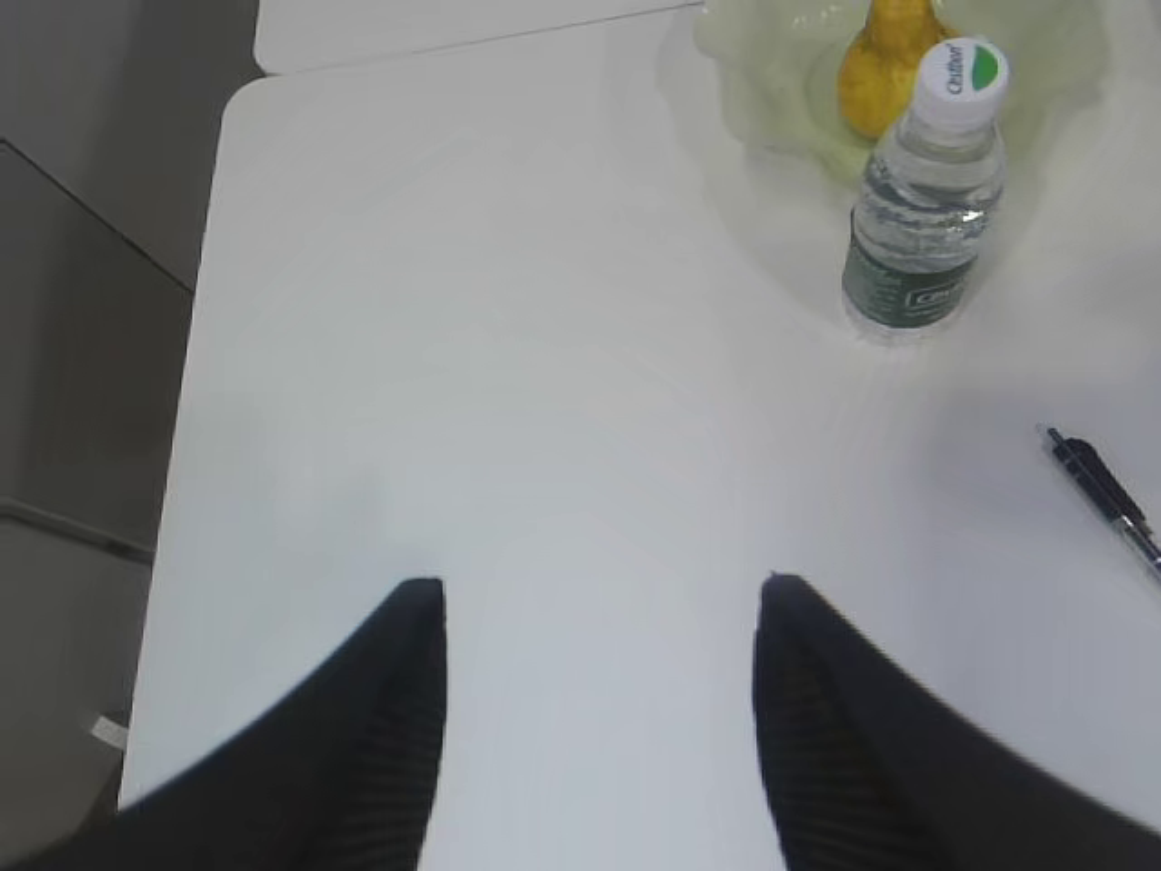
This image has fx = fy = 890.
teleop here, will the bottle at (933, 180) fit between the pads at 0.1 m open?
Yep.
Is the bottle at (933, 180) nearer to the camera than the pen at (1078, 458), or the other way round?
bottle
